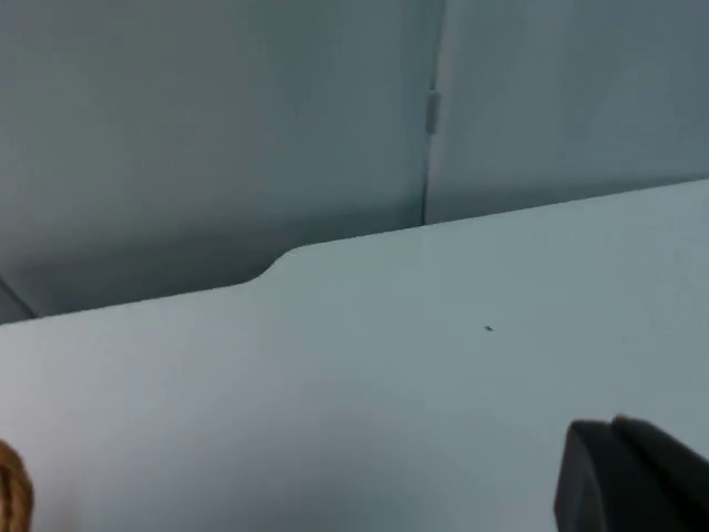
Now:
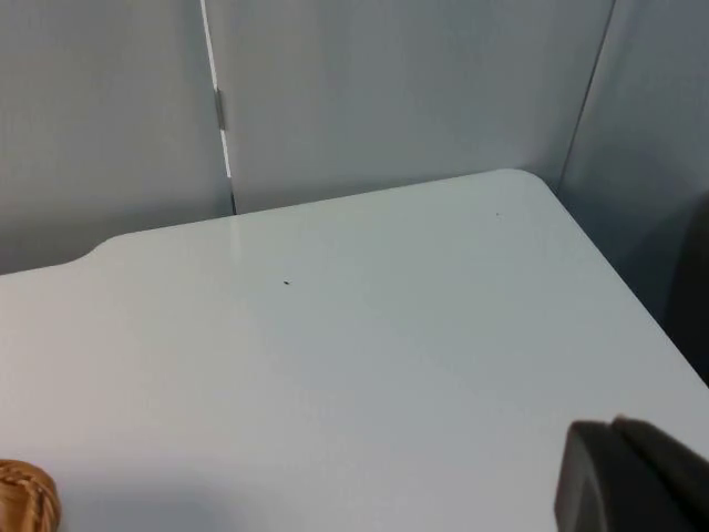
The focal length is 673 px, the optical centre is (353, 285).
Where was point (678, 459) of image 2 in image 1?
on the gripper
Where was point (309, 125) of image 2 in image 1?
[536, 128]
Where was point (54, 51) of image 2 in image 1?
[246, 56]
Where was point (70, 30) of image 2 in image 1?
[267, 33]
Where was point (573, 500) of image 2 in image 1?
on the gripper
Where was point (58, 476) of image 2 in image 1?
out of view
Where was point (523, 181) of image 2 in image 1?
out of view
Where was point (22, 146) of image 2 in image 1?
[202, 152]
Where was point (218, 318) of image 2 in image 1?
[415, 372]
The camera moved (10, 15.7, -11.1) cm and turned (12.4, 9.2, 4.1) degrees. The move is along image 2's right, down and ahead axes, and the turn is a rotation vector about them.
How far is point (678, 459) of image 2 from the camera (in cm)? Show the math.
In image 1: it moves with the camera, so can't triangulate
Estimated depth ≈ 10.2 cm
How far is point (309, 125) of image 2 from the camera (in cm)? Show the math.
In image 1: (536, 128)
Lens distortion: small
Without the rotation = (536, 128) rotated by (-12.4, -9.2, -4.1) degrees = (414, 271)
Shift in y = 271 − 125 = 146 px
Pixels from centre = 271 − 285 = -14 px
Depth = (focal length × move down − pixels from centre × move ahead) ÷ shift = (673 × 15.7 − (-14) × (-11.1)) ÷ 146 = (10566.1 − 155.4) ÷ 146 = 10410.7 ÷ 146 = 71.3 cm
